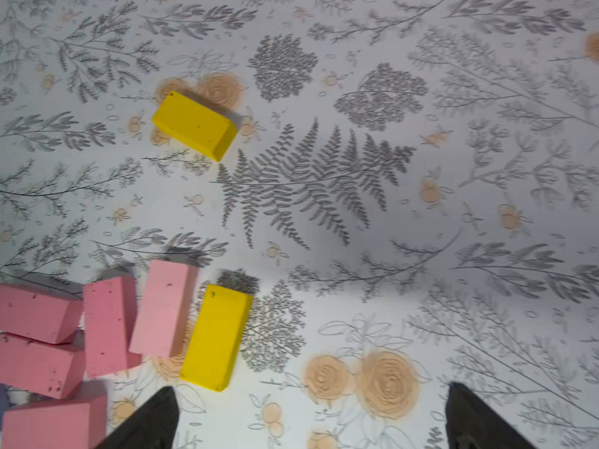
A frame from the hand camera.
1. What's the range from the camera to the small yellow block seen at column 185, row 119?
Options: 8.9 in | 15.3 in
8.9 in
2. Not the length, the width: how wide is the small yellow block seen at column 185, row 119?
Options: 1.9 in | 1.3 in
1.3 in
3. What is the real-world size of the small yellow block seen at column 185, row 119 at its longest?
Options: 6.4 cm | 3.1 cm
6.4 cm
